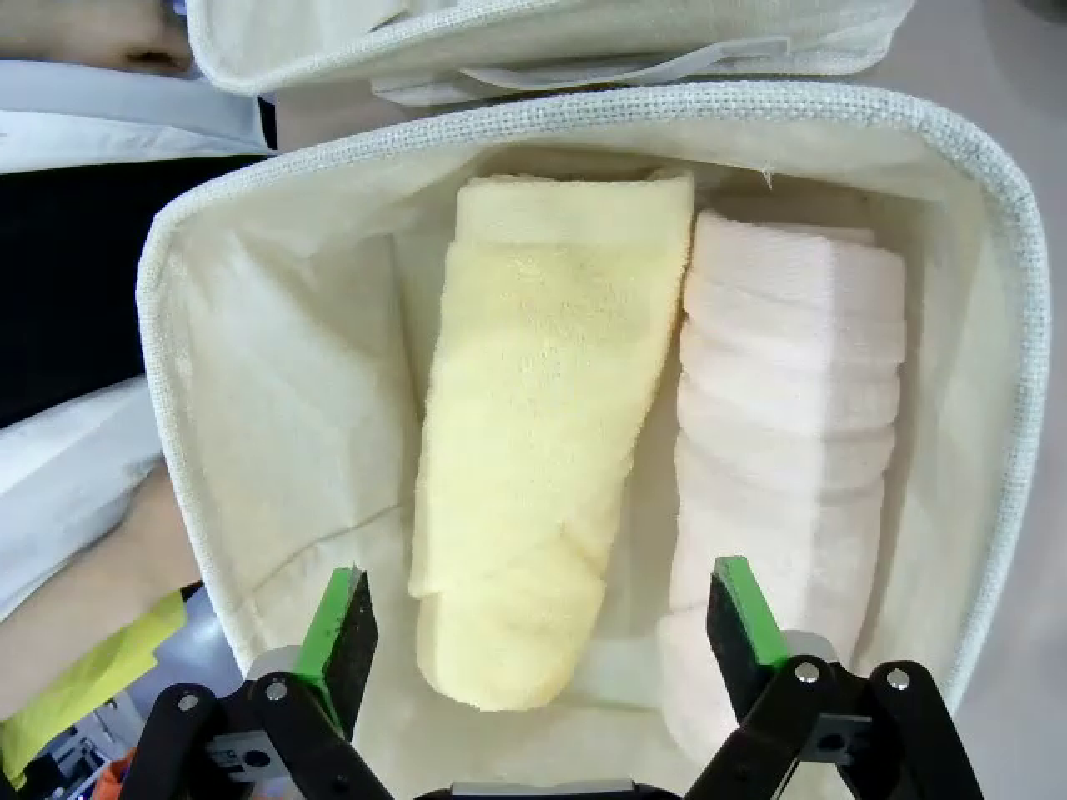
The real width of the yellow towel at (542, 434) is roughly 7.4 centimeters.
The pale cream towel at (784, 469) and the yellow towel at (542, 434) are 7.9 centimeters apart.
